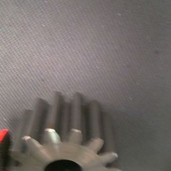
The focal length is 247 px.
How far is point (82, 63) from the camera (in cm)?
9.6
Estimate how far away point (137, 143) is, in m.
0.116
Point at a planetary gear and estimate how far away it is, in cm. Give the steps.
Position in the image: (65, 169)
Edges: (11, 148), (116, 154)
Apparent size = √((116 - 11)² + (154 - 148)²) = 105 px
Physical size ≈ 3.4 cm
Depth = focal length × physical size / apparent size = 247 × 3.4 / 105 = 8.0 cm
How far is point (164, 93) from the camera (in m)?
0.104
